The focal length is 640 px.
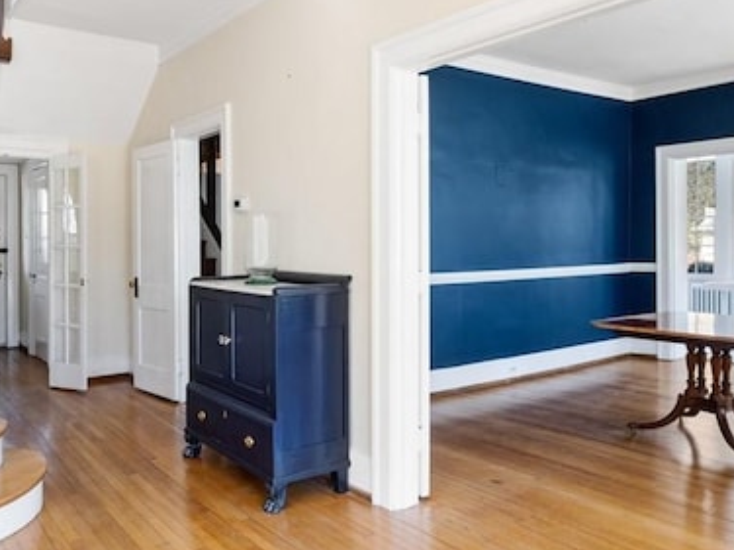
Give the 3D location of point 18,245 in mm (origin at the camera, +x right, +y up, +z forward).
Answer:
(-4373, 367, 7642)

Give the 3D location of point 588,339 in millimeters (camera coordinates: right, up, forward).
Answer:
(2327, -690, 7021)

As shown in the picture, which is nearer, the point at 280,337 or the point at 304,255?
the point at 280,337

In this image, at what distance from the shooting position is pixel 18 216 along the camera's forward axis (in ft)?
25.0

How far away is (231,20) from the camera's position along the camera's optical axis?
430 cm

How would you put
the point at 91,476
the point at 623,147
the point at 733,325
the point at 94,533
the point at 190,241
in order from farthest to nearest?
the point at 623,147 > the point at 190,241 > the point at 733,325 > the point at 91,476 > the point at 94,533

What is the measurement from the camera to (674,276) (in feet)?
23.8

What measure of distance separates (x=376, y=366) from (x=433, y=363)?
8.12 feet

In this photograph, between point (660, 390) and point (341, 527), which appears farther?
point (660, 390)

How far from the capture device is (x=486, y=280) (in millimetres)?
5964

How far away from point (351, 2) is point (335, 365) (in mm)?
1876

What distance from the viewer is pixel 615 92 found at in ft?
23.8

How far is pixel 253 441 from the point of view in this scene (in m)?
3.18

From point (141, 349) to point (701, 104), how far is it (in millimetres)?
6094

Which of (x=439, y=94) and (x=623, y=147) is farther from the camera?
(x=623, y=147)

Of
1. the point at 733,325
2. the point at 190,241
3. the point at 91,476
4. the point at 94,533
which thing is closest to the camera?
the point at 94,533

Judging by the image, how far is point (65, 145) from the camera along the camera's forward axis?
18.5ft

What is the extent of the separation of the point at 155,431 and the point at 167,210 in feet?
5.87

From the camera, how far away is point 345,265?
3.38 meters

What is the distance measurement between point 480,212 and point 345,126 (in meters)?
2.82

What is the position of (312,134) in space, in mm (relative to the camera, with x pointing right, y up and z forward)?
(-318, 795, 3594)

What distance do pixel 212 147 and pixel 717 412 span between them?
4.62m

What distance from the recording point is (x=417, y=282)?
3.17 m
